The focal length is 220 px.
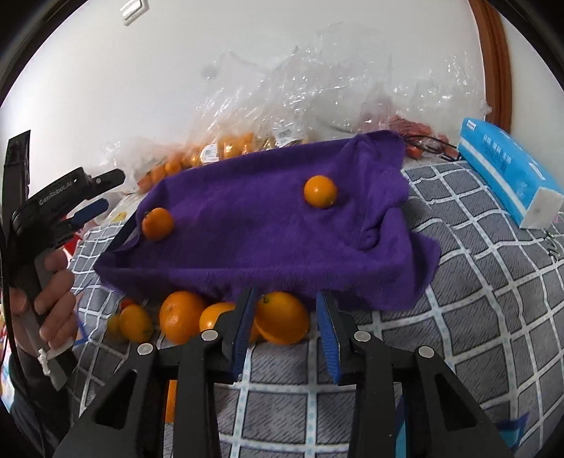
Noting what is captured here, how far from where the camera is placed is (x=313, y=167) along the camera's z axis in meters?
0.27

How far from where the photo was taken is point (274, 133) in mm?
328

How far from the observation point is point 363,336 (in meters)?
0.07

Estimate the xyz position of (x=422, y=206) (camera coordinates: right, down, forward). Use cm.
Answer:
(12.9, -3.3, 17.4)

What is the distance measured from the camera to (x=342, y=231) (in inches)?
7.14

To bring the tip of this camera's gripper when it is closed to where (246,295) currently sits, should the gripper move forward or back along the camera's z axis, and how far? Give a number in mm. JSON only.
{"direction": "back", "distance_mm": 26}

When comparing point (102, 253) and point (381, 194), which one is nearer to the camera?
point (381, 194)

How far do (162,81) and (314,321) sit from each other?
57.5 cm

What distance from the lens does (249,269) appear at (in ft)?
0.45

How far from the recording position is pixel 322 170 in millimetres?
255

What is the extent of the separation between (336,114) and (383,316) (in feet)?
0.91

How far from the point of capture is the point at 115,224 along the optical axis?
0.34 m

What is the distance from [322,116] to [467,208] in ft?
0.77

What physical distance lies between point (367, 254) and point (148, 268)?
228 mm

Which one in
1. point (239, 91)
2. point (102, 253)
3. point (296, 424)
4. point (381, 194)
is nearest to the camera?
point (296, 424)

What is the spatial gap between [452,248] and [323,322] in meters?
0.12

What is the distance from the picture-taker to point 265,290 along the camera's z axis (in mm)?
136

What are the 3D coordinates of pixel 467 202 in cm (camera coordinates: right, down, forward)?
(18.6, -3.9, 16.3)

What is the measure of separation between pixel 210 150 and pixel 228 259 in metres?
0.29

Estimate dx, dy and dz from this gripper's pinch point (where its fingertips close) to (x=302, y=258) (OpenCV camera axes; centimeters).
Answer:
(1.2, -2.2, 4.4)

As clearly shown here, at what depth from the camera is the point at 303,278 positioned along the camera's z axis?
127 mm

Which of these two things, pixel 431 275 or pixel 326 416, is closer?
pixel 326 416

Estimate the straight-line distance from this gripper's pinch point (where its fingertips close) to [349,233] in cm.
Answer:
8.4

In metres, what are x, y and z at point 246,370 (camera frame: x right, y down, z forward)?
(-0.026, 0.084, 0.121)

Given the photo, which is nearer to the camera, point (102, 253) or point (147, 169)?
point (102, 253)

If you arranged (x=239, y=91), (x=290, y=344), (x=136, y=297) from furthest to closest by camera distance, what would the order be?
1. (x=239, y=91)
2. (x=136, y=297)
3. (x=290, y=344)

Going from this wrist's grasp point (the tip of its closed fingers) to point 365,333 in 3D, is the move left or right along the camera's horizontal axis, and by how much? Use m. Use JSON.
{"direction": "right", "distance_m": 0.031}
